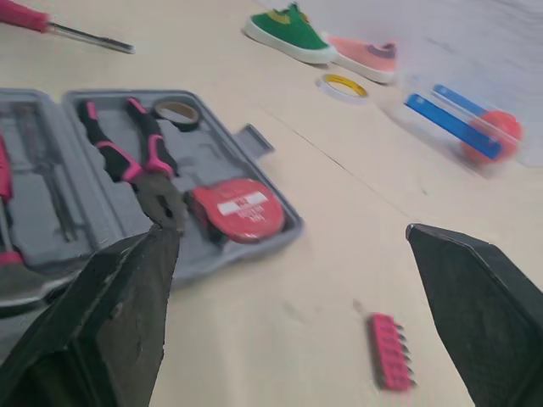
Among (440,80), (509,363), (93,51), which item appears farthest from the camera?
(440,80)

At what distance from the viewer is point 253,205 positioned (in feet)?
0.805

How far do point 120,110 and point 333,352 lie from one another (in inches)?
10.41

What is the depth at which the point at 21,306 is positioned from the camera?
0.153 metres

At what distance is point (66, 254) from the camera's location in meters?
0.182

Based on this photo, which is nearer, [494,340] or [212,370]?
[494,340]

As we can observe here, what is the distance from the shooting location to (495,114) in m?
0.494

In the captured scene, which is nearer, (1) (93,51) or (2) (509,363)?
(2) (509,363)

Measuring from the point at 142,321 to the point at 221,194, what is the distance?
0.584 feet

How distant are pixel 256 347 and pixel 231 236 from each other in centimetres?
7.1

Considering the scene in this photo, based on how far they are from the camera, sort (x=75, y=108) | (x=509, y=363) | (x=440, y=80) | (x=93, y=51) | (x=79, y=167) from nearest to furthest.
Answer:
(x=509, y=363), (x=79, y=167), (x=75, y=108), (x=93, y=51), (x=440, y=80)

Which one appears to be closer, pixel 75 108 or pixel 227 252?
pixel 227 252

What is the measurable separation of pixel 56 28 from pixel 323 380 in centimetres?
44.8

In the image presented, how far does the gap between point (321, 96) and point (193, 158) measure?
0.315 m

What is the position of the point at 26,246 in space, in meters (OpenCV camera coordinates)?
(-0.131, 0.024, 0.177)

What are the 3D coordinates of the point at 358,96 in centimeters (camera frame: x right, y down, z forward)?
(14.5, -17.8, 56.2)

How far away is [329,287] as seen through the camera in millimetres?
246

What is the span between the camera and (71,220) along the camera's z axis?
196mm

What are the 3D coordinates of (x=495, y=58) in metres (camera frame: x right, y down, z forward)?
(0.388, -0.248, 0.576)

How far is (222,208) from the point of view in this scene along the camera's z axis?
234mm

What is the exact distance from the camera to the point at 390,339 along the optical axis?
0.220 meters

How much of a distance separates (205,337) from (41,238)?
0.347 ft

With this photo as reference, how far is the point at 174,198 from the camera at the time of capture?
235 millimetres
